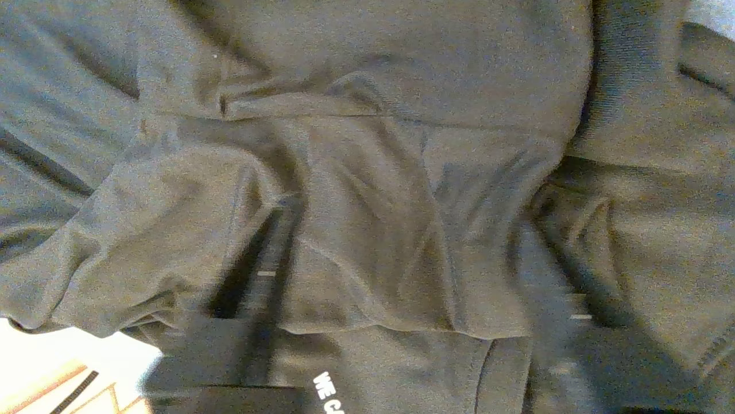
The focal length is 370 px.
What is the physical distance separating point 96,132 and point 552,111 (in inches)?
8.95

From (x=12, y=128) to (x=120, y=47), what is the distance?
0.113 m

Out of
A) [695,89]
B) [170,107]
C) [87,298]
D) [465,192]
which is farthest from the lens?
[87,298]

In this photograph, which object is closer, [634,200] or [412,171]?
[634,200]

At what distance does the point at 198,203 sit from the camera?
18.3cm

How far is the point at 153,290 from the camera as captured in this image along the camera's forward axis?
8.36 inches

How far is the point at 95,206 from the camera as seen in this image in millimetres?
194

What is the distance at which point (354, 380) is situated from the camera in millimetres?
187

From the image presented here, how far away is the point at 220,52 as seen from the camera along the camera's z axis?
0.162 meters

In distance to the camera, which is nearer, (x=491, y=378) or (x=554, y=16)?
(x=554, y=16)

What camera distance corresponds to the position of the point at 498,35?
117 millimetres

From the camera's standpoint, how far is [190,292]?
0.697ft

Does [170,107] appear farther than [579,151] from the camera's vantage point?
Yes

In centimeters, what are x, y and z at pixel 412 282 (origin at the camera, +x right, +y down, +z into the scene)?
(1.7, 2.9, 14.8)

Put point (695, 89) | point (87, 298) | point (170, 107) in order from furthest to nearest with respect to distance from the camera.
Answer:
1. point (87, 298)
2. point (170, 107)
3. point (695, 89)

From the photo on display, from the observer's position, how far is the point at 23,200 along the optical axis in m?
0.255

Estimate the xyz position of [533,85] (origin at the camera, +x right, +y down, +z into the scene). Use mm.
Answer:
(52, -40, 115)

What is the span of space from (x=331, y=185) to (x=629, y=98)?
4.13 inches

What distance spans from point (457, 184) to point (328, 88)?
0.065 m

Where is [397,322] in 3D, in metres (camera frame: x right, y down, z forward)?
(0.012, 0.045, 0.149)

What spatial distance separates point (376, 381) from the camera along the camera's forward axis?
182mm

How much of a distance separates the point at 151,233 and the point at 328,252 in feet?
0.351

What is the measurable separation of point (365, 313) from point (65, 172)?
215 millimetres
